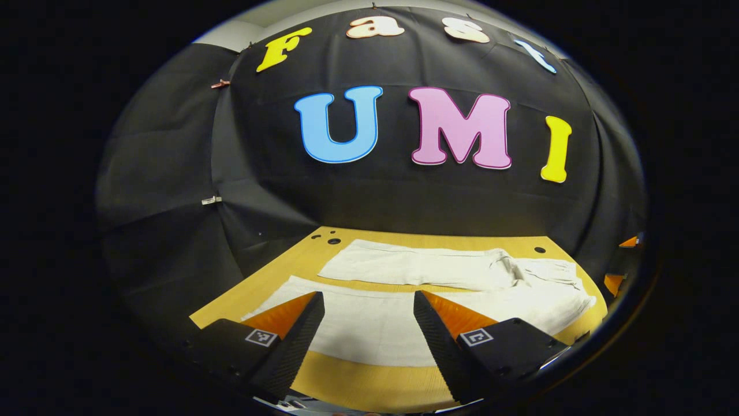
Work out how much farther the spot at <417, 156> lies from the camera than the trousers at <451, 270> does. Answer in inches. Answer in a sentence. With the trousers at <451, 270> set to zero depth, the spot at <417, 156> sits at 3.2 inches.
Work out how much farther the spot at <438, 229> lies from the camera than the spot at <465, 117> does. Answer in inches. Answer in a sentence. With the spot at <465, 117> set to zero depth, the spot at <438, 229> sits at 9.1 inches.
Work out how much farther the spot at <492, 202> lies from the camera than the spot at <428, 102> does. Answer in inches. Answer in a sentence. With the spot at <428, 102> set to zero depth, the spot at <492, 202> sits at 3.9 inches.
